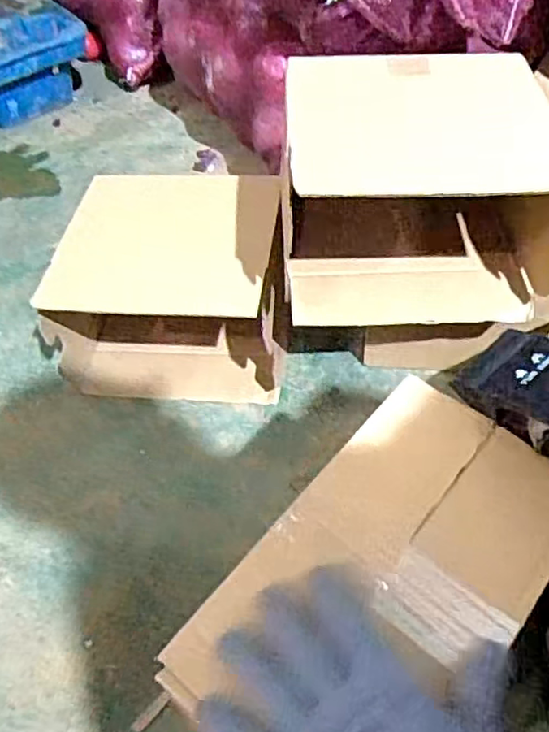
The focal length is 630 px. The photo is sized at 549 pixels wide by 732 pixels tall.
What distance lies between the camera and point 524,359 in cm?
41.9

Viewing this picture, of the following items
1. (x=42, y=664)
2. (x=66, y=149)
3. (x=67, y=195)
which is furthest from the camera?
(x=66, y=149)

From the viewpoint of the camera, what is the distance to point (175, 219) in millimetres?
789

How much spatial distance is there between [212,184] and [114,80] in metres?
0.758

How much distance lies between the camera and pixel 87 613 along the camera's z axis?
0.642 meters

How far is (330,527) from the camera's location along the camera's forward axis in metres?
0.386

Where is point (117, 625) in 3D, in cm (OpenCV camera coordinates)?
(-15.6, 25.8, 63.3)

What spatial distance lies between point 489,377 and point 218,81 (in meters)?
0.803

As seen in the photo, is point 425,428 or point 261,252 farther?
point 261,252

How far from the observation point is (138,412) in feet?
2.590

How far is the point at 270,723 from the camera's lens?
12.02 inches

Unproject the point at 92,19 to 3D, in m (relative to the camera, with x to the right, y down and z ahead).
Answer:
(-0.405, -0.772, 1.418)

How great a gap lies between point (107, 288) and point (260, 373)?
21.9 cm

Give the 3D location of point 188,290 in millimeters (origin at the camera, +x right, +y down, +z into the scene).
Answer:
(-95, -84, 701)

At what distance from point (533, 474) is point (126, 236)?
558mm

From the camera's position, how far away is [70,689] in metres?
0.596

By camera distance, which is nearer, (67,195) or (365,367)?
(365,367)

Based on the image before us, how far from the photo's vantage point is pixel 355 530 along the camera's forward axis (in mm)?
384

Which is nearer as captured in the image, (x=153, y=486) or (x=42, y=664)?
(x=42, y=664)

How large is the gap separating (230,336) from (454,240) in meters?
0.312

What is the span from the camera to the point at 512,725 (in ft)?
1.758

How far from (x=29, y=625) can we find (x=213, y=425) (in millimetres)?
286

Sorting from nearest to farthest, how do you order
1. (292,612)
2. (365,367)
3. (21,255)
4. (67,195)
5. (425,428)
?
(292,612)
(425,428)
(365,367)
(21,255)
(67,195)
